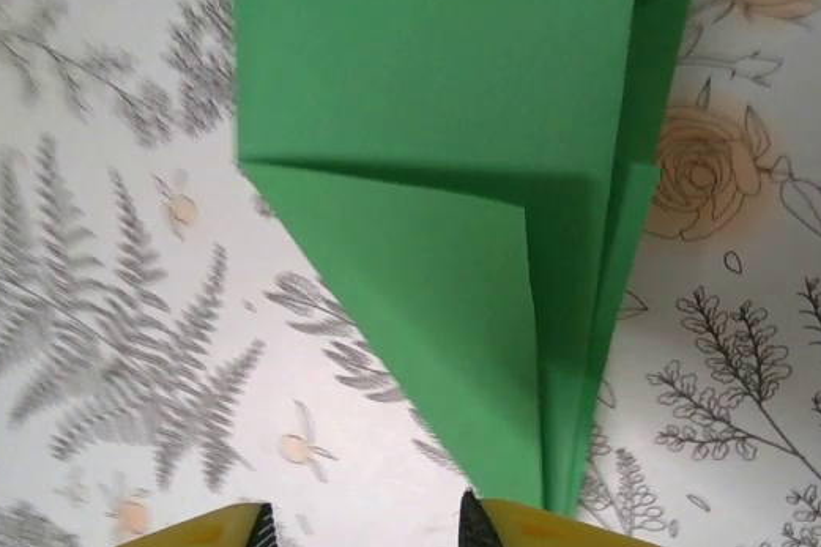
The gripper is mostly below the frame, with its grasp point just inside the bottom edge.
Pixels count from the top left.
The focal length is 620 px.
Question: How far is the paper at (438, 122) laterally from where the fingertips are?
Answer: Right by 17 millimetres

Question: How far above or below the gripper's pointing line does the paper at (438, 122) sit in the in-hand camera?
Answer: Up by 48 millimetres

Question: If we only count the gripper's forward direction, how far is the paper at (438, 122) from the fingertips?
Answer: 73 millimetres

